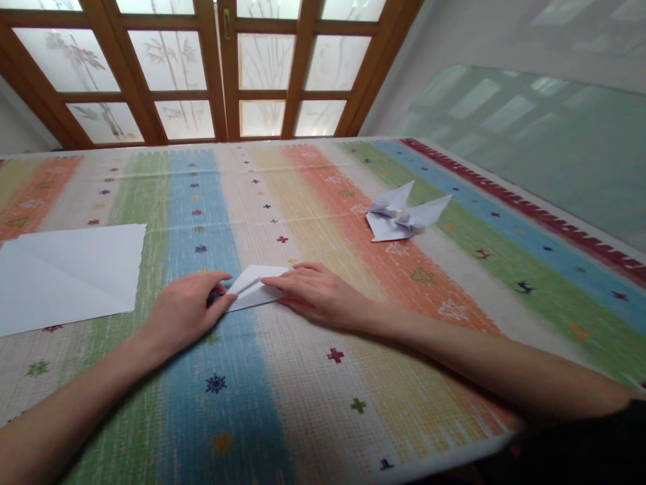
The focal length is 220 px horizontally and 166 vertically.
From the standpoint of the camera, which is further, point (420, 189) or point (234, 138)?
point (234, 138)

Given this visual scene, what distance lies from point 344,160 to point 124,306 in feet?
2.259

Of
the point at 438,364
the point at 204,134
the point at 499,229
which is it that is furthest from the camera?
the point at 204,134

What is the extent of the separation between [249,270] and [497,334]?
364 mm

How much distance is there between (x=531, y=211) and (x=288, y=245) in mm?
584

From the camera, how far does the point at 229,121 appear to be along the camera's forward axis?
167.5 cm

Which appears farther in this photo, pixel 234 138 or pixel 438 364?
pixel 234 138

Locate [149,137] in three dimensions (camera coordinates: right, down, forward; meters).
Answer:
(-1.441, -1.198, 1.507)

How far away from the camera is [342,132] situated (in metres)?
2.126

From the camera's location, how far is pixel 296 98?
1.719 m

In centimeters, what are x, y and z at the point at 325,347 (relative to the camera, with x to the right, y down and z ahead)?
(0.0, 17.7, 29.1)

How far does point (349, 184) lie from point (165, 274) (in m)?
0.489

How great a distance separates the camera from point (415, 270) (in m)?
0.427

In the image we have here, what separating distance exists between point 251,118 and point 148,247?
2.013 m

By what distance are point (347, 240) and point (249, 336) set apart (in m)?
0.272

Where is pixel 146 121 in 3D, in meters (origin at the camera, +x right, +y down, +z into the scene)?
(-1.338, -1.266, 1.364)

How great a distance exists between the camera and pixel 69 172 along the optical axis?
1.228 feet

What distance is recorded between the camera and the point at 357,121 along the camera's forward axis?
80.82 inches

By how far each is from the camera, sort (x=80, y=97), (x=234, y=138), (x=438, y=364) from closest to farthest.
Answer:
(x=438, y=364) → (x=80, y=97) → (x=234, y=138)

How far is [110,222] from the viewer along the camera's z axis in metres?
0.313

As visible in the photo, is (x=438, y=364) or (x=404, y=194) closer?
(x=438, y=364)

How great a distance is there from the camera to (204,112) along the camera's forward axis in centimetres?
152.7

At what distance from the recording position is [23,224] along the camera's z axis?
0.852 feet
